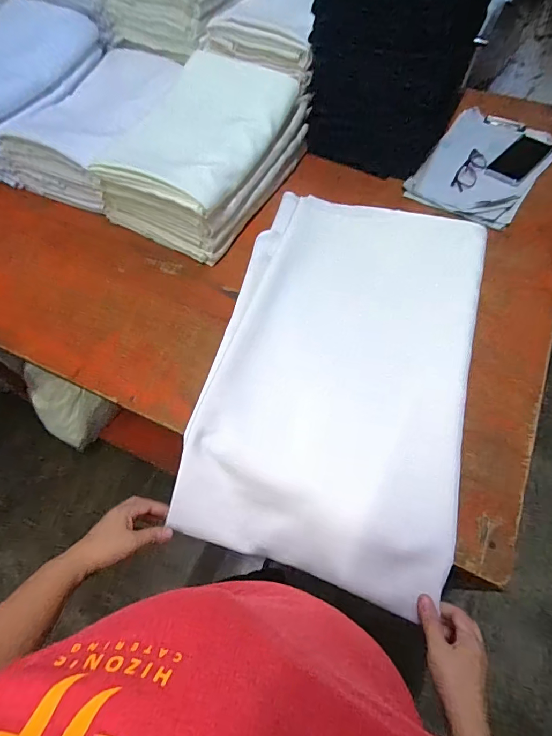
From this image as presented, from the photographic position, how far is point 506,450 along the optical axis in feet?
1.882

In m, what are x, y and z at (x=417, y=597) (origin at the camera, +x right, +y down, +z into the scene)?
(0.179, 0.292, 0.500)

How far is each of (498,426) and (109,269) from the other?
2.427ft

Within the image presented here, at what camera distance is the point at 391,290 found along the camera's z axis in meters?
0.706

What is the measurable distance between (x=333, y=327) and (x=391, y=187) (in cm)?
42.7

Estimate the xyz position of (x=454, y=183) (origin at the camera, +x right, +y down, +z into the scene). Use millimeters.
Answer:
(392, -405, 864)

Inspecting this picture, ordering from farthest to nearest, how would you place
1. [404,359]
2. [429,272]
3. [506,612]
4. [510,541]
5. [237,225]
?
[506,612] → [237,225] → [429,272] → [404,359] → [510,541]

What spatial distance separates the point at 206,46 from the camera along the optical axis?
0.868 meters

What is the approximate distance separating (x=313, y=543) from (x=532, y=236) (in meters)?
0.716

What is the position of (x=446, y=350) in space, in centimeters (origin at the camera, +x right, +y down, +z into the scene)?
(27.3, -2.9, 63.2)

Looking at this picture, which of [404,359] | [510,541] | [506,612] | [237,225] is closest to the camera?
[510,541]

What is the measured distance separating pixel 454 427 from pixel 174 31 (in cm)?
102.3

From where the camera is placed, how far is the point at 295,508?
590 millimetres

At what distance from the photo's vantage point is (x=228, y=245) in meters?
0.791

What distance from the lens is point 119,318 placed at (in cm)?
73.1

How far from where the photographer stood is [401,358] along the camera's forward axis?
0.642 m

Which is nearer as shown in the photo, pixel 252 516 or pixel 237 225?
pixel 252 516

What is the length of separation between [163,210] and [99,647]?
68.7 cm

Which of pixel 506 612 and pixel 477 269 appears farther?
pixel 506 612

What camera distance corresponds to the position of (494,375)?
0.622m

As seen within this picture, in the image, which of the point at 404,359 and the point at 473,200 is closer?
the point at 404,359

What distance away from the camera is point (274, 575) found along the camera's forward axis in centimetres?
117.4

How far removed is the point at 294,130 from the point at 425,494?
2.535 feet
